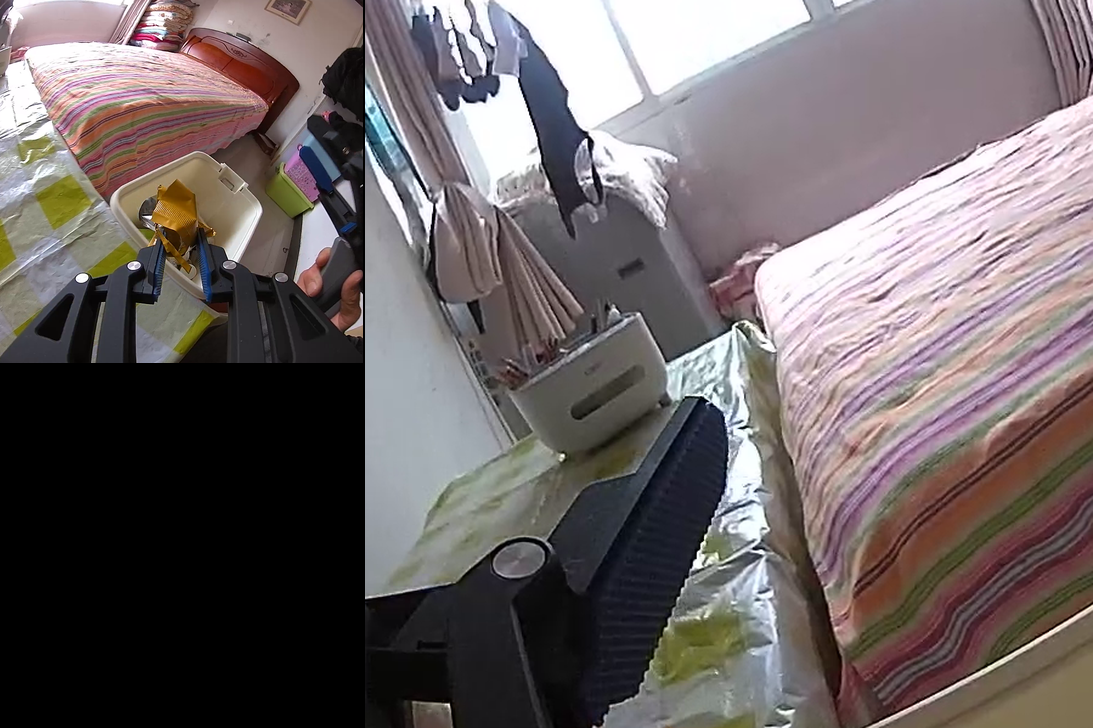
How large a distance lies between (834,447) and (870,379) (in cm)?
7.9

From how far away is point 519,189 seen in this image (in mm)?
2333

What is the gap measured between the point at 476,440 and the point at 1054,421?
157.6 centimetres

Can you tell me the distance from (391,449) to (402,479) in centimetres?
6.3

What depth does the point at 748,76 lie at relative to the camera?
2769 millimetres

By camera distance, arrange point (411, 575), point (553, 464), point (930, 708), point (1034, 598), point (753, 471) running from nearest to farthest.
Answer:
point (930, 708) → point (1034, 598) → point (753, 471) → point (411, 575) → point (553, 464)

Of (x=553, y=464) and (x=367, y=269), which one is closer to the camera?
(x=553, y=464)

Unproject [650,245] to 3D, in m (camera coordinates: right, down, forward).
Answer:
(-0.255, -0.362, 2.351)

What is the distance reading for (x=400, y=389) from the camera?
152.6 cm

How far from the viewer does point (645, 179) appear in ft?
7.876

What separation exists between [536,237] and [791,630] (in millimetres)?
2038

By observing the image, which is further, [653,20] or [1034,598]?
[653,20]

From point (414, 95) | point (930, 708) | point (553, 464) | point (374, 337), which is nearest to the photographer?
point (930, 708)

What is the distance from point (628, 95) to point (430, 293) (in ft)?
4.325

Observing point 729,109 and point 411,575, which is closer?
point 411,575

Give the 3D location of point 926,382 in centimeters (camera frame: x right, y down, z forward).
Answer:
(15.3, 1.6, 57.4)

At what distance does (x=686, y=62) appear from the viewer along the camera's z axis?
277.3 cm

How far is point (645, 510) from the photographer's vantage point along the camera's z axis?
9.4 cm

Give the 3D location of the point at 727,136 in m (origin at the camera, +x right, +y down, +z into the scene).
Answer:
(-0.022, -0.870, 2.818)

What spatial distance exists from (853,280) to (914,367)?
0.464 m

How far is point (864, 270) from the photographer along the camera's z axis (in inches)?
43.06

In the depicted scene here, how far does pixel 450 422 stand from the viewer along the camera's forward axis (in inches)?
65.90

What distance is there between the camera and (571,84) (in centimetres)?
276.2
